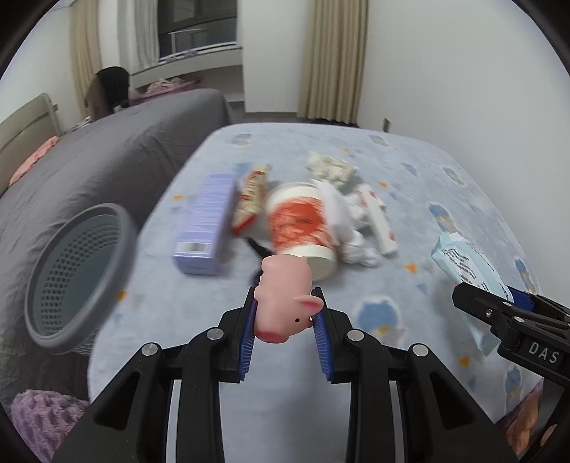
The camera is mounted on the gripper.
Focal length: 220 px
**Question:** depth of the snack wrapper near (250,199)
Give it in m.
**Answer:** 0.253

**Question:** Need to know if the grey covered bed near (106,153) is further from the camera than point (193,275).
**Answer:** Yes.

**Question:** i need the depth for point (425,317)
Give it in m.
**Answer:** 0.185

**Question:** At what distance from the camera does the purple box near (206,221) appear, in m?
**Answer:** 0.230

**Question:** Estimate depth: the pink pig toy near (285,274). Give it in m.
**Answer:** 0.106

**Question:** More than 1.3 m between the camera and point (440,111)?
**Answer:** No.

